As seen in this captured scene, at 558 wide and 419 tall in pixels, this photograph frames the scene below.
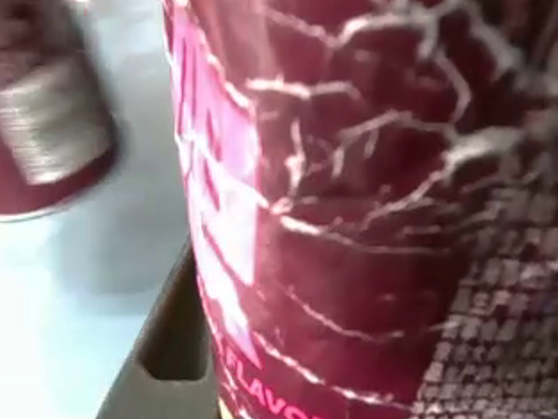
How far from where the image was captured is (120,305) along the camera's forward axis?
23.7 cm

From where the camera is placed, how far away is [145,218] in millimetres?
270

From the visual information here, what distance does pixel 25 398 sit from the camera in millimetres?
214

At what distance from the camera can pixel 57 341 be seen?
0.23 metres

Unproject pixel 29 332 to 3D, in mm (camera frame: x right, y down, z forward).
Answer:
(-100, 50, 235)

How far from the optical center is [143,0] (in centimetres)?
40.5

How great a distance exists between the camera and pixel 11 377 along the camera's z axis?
0.22 m

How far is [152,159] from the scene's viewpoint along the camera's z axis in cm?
29.8

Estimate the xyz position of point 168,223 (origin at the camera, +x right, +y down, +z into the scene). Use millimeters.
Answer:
(-50, 7, 266)

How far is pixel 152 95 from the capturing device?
335 millimetres

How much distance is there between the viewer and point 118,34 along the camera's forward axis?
383 millimetres
